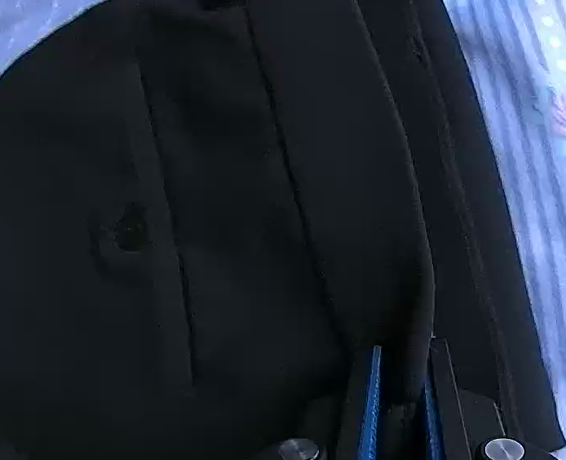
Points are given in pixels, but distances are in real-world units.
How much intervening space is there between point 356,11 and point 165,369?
0.484 ft

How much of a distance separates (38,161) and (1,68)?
0.201 meters

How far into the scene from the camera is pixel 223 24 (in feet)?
0.569

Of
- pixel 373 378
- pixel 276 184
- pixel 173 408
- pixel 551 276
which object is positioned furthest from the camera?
pixel 173 408

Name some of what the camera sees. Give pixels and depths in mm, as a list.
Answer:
- pants (197, 196): 189 mm

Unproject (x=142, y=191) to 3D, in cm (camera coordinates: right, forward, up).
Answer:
(-5.9, 20.4, 1.5)

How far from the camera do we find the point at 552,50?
0.146 metres

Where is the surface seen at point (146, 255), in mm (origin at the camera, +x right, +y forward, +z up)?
(-57, 204, -11)

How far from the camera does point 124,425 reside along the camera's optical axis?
0.191 meters

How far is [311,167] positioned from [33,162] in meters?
0.156

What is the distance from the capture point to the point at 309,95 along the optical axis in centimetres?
15.3

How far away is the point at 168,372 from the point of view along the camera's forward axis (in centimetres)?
19.1

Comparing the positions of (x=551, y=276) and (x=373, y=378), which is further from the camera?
(x=551, y=276)

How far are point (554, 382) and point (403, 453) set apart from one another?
0.058 m

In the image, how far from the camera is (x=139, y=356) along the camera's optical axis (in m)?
0.198

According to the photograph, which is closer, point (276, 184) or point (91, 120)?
point (276, 184)

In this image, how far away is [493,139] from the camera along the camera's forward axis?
15.3 centimetres

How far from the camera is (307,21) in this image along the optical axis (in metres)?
0.155
